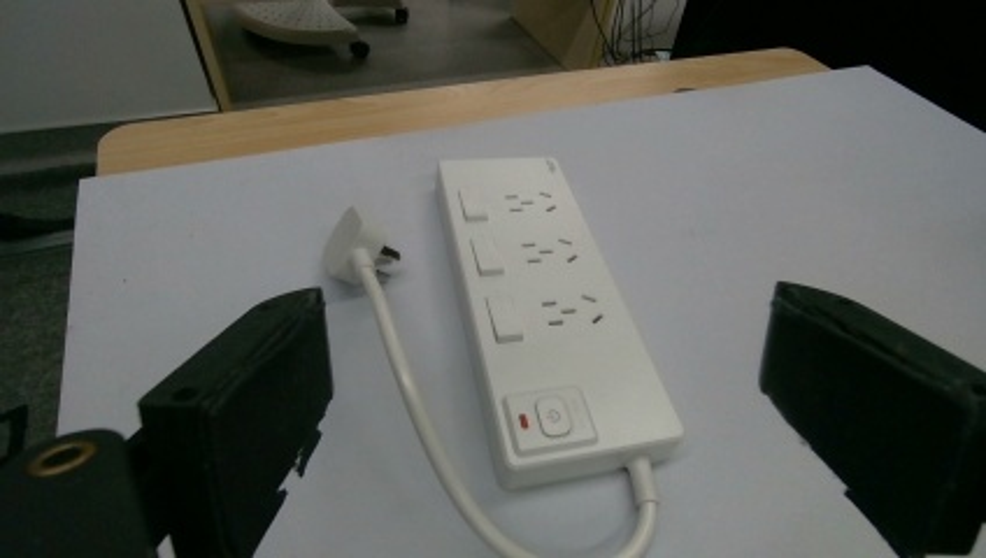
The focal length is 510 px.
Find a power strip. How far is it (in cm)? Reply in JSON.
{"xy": [580, 412], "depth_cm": 22.9}
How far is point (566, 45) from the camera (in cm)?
179.7
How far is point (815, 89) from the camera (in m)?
0.551
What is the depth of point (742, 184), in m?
0.411
